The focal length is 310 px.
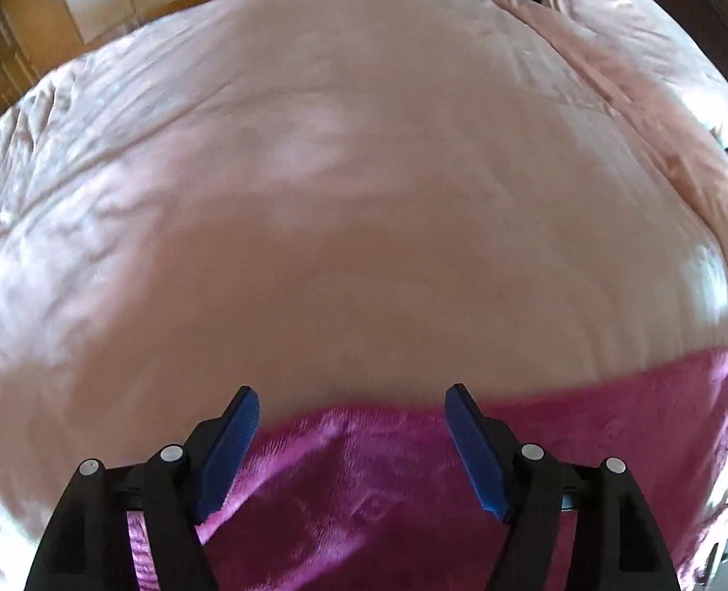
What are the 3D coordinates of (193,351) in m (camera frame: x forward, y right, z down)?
(0.203, -0.124, 0.040)

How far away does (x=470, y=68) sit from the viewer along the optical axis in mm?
372

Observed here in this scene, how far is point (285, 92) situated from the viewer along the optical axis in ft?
1.006

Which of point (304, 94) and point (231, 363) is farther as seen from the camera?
point (304, 94)

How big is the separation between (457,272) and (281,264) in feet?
0.442

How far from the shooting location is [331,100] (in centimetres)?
30.6

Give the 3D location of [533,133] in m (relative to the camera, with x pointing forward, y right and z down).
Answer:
(0.328, 0.221, -0.213)

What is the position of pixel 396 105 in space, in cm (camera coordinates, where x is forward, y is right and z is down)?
(31.2, 3.9, -21.8)

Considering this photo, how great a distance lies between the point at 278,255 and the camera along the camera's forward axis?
235 millimetres

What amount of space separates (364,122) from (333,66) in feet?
0.440

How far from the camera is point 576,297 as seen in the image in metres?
0.237

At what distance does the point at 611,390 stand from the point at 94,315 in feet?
1.544

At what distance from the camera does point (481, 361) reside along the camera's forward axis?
20.9 centimetres

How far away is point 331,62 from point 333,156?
0.193 metres

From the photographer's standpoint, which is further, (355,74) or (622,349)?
(355,74)

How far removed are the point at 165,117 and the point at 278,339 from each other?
1.057ft

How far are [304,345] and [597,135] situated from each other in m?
0.550

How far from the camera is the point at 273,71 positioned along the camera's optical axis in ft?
1.060

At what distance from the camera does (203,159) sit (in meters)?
0.266

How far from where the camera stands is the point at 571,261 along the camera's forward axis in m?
0.253

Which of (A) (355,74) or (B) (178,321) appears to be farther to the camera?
(A) (355,74)
